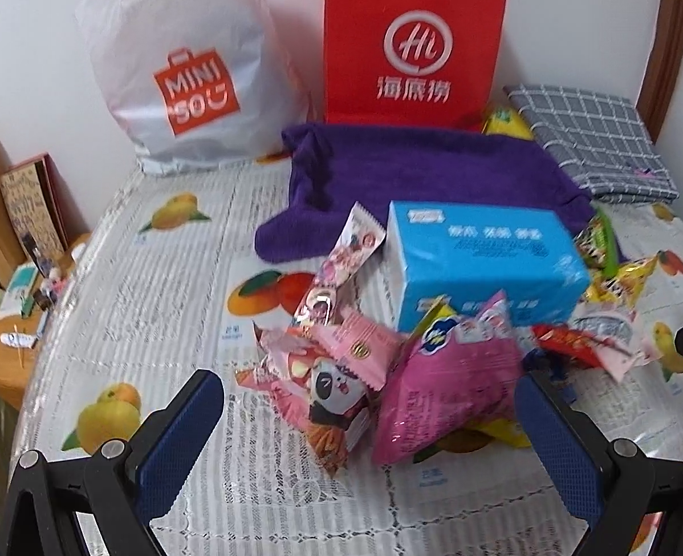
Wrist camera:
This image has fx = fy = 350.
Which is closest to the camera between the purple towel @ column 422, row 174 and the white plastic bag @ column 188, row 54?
The white plastic bag.
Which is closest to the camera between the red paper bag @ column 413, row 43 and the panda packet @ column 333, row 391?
The panda packet.
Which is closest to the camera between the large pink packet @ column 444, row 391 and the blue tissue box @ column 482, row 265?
The large pink packet.
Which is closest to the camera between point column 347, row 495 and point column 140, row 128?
Point column 347, row 495.
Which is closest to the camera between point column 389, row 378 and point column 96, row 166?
Point column 389, row 378.
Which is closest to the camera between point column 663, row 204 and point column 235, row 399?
Point column 235, row 399.
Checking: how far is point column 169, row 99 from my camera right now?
Roughly 342 mm.
